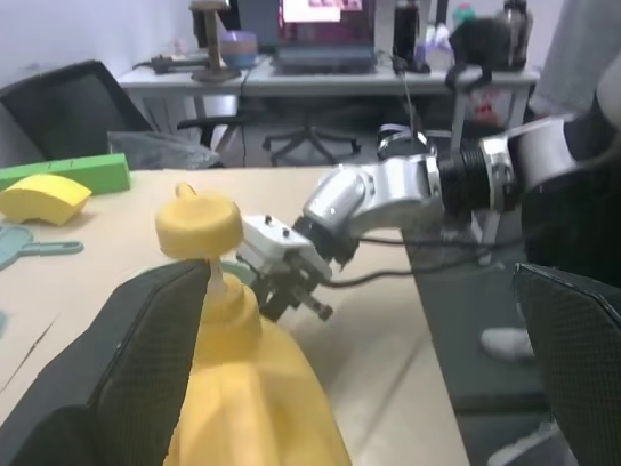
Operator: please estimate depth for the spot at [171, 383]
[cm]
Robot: The depth is 8.0 cm.
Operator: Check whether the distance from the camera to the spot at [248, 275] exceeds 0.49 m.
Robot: No
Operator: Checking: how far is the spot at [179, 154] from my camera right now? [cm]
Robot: Roughly 106.6 cm.
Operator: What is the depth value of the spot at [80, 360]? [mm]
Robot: The depth is 63 mm.
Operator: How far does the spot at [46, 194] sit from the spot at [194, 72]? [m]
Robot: Around 0.963 m.
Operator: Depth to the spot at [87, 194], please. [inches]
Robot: Around 27.0 in.
